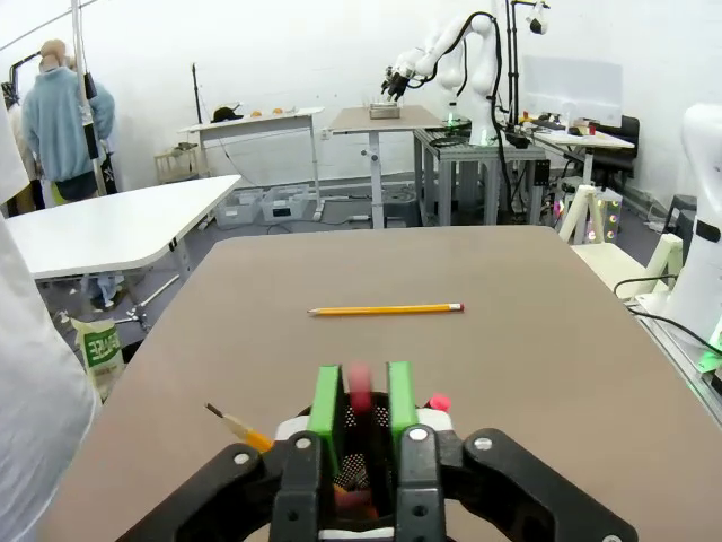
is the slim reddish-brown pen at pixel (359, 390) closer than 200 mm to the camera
Yes
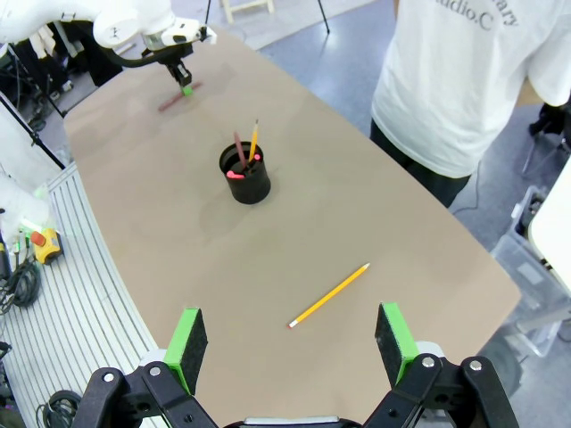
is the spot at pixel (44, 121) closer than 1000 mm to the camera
No
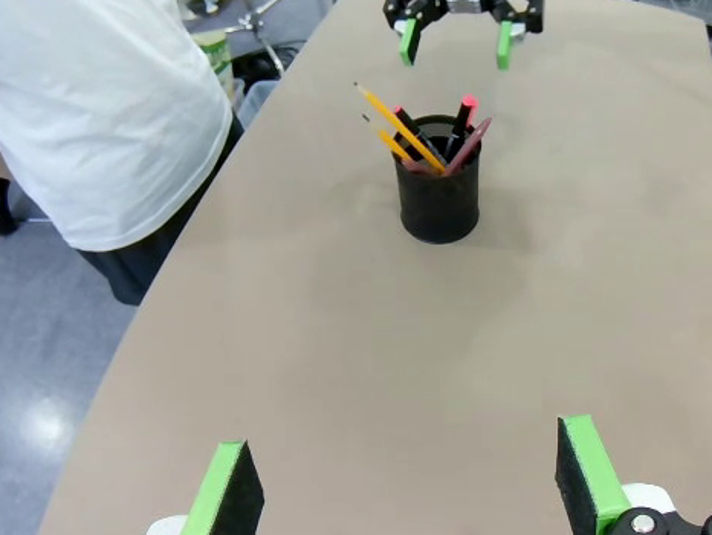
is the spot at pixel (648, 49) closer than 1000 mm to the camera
Yes
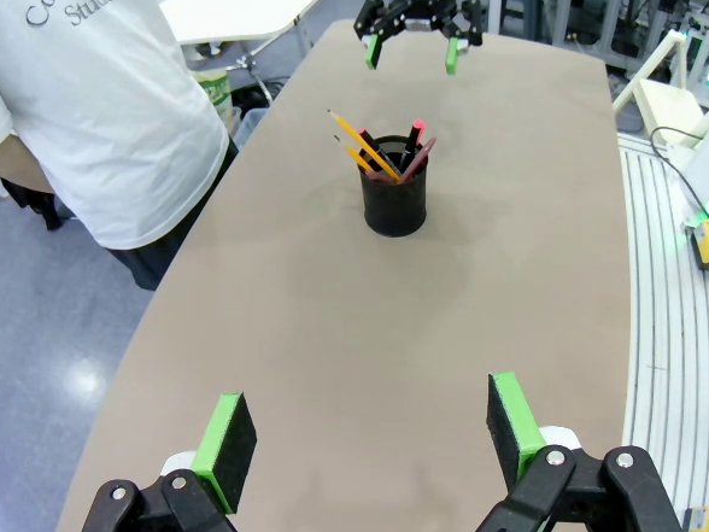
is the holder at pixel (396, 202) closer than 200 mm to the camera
No
